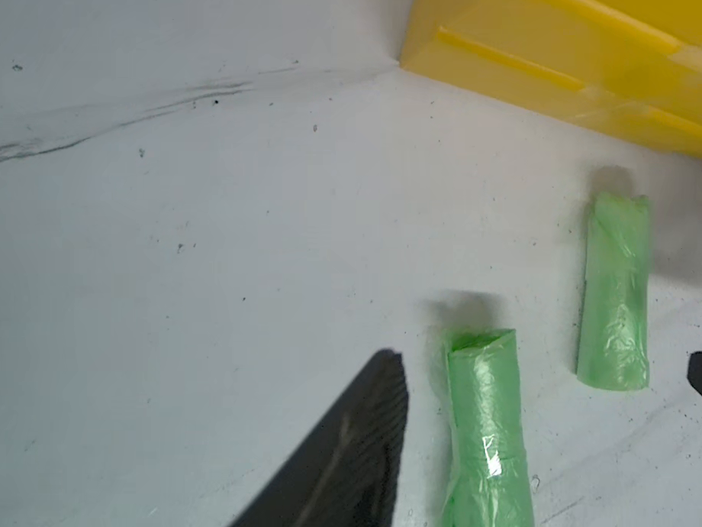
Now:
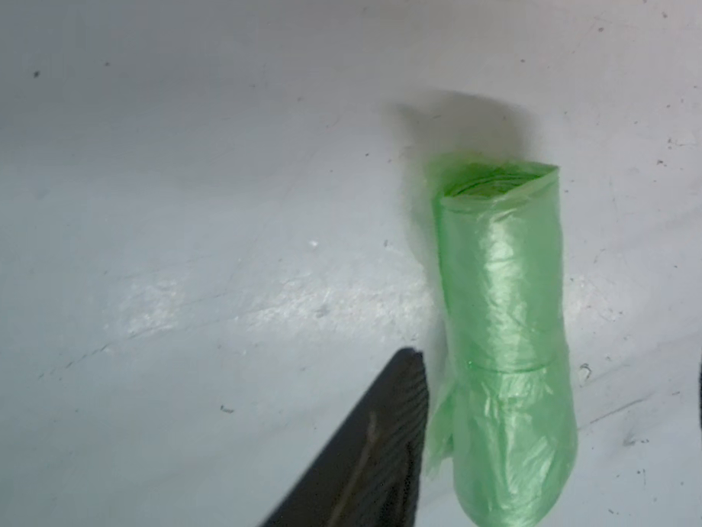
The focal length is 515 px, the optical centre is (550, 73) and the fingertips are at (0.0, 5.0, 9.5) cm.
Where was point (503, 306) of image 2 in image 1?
[489, 414]
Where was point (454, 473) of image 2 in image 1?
out of view
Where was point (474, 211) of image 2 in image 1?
[473, 356]
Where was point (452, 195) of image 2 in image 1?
[458, 350]
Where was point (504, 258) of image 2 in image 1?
[489, 383]
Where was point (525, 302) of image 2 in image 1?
[501, 411]
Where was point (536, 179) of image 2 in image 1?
[504, 336]
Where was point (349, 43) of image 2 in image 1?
[398, 266]
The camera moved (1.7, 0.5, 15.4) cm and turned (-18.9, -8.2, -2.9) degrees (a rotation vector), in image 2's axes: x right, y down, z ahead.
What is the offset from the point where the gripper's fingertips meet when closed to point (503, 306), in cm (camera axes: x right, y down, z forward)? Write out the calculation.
In image 1: (489, 414)
Lens distortion: small, but non-square pixels can throw off triangulation
Depth ≈ 14.9 cm
Right of the camera ≈ -1.4 cm
Down from the camera ≈ 6.3 cm
From the fingertips = (right, down, depth) − fingertips = (-1.4, 6.3, 14.9) − (0.0, 5.0, 9.5) = (-1.4, 1.3, 5.4) cm
Is that point where the fingertips would close? no
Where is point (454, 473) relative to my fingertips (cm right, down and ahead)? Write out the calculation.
In image 1: out of view, so can't triangulate
Depth ≈ 16.7 cm
Right of the camera ≈ -3.2 cm
Down from the camera ≈ 12.2 cm
From the fingertips = (right, down, depth) − fingertips = (-3.2, 12.2, 16.7) − (0.0, 5.0, 9.5) = (-3.2, 7.2, 7.2) cm
Is that point where the fingertips would close? no
